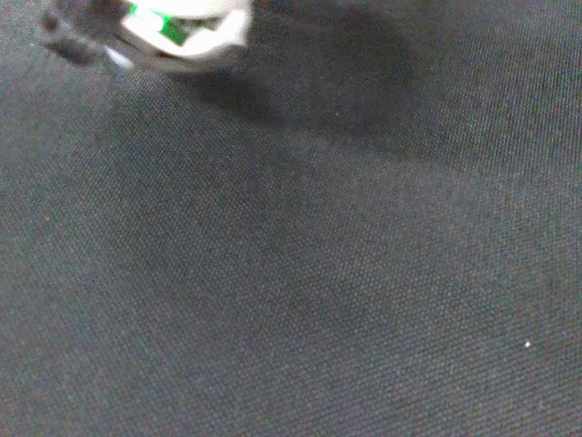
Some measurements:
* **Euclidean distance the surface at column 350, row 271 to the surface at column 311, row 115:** 4 cm
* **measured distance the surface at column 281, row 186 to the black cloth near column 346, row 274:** 2 cm
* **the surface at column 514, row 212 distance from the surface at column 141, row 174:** 7 cm
